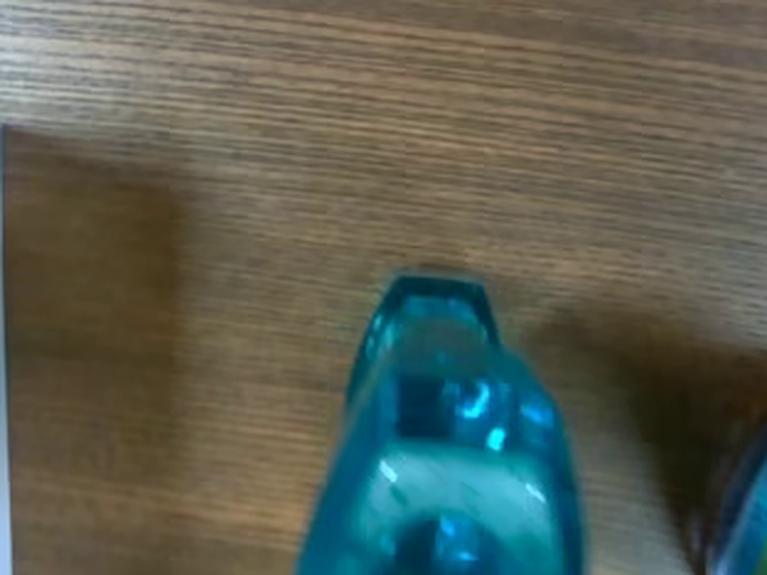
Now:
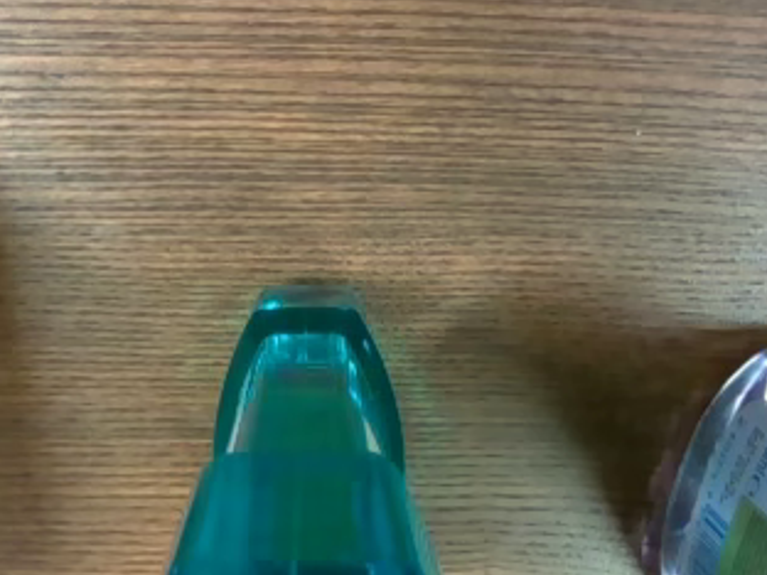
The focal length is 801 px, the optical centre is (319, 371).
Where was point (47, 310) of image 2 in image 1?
[207, 265]
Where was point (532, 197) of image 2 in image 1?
[630, 217]
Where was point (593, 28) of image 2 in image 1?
[700, 80]
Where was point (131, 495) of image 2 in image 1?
[251, 433]
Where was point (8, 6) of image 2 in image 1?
[218, 14]
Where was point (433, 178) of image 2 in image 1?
[547, 191]
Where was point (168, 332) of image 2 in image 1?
[304, 297]
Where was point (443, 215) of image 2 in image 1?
[552, 224]
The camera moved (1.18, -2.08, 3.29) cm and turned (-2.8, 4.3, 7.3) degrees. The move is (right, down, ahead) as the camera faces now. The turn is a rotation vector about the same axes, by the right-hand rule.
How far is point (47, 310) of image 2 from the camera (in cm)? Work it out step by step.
Match in image 1: (207, 265)
Lens distortion: small
Without the rotation = (207, 265) rotated by (2.8, -4.3, -7.3) degrees = (129, 243)
Shift in x = 129 - 47 = 82 px
Pixels from centre = 129 - 319 = -190 px
Depth = (focal length * move right - pixels from centre * move ahead) / shift = (801 * 1.18 - (-190) * 3.29) / 82 = (945.18 - (-625.1)) / 82 = 1570.28 / 82 = 19.1 cm
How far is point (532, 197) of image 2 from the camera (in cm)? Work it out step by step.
Match in image 1: (630, 217)
Lens distortion: small
Without the rotation = (630, 217) rotated by (2.8, -4.3, -7.3) degrees = (542, 146)
Shift in y = 146 - 197 = -51 px
Pixels from centre = 146 - 371 = -225 px
Depth = (focal length * move down - pixels from centre * move ahead) / shift = (801 * (-2.08) - (-225) * 3.29) / (-51) = (-1666.08 - (-740.25)) / (-51) = -925.83 / (-51) = 18.2 cm
